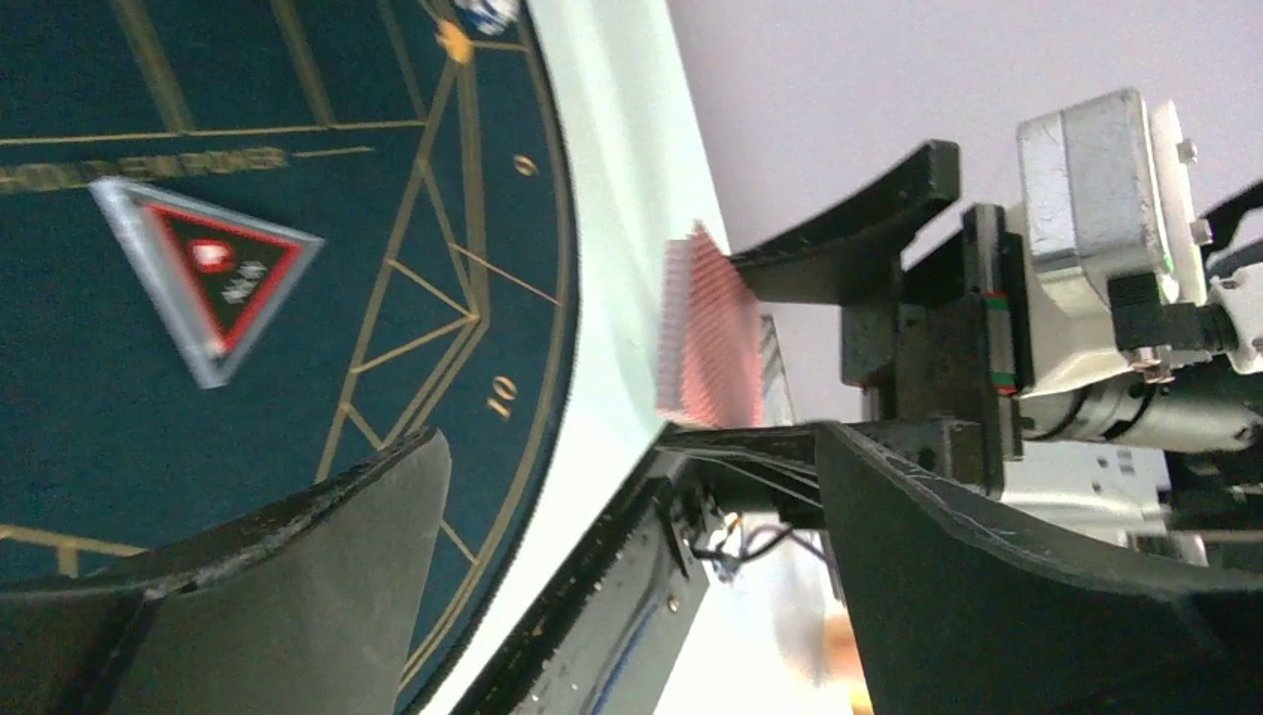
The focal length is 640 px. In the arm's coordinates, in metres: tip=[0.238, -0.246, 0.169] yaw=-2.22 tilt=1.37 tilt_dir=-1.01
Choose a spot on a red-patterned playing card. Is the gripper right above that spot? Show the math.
Red-patterned playing card: pixel (712, 328)
Spot straight below the gripper: (235, 471)
Error right in the image ≈ 0.077 m
Error up in the image ≈ 0.049 m
Image right, in the arm's axes = (cos(yaw), sin(yaw)) = (cos(-2.22), sin(-2.22)) = (-0.605, -0.797)
Image up, in the arm's axes = (-sin(yaw), cos(yaw)) = (0.797, -0.605)
Move = error right * image right + error up * image up = 0.077 * (-0.605, -0.797) + 0.049 * (0.797, -0.605) = (-0.008, -0.091) m
Target = tip + move = (0.238, -0.246) + (-0.008, -0.091) = (0.230, -0.337) m
Length of the move = sqrt((-0.008)^2 + (-0.091)^2) = 0.091 m
Lined up (within 0.02 m)? 0.091 >= 0.02, so no
